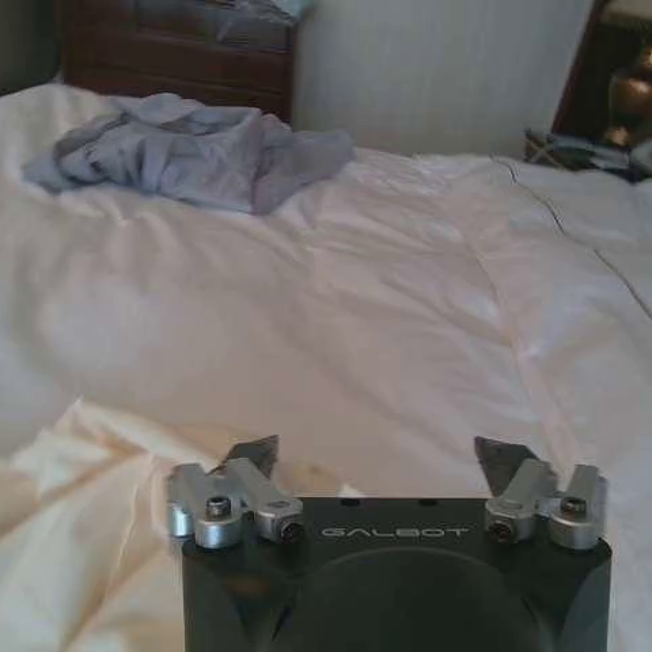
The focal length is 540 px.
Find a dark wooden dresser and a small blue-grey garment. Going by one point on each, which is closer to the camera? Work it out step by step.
Dark wooden dresser: pixel (122, 46), depth ≈ 256.4 cm
Small blue-grey garment: pixel (216, 156), depth ≈ 93.1 cm
Depths: 93.1 < 256.4
Closer to the camera: small blue-grey garment
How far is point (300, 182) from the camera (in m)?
1.035
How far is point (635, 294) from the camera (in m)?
0.702
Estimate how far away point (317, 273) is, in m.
0.737
